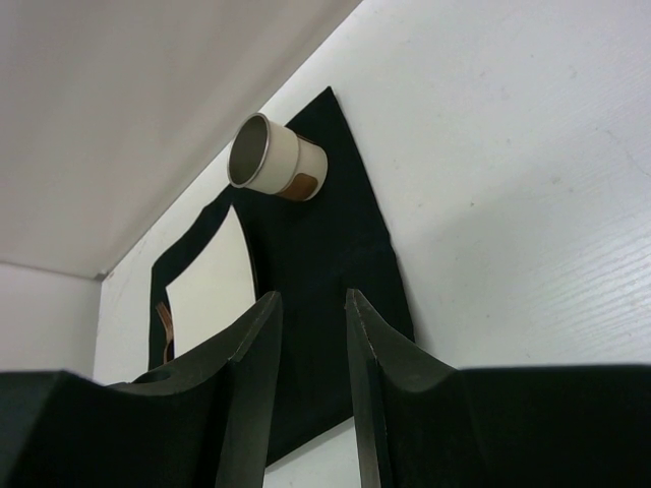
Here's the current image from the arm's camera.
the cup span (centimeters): 10.3
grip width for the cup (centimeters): 6.6
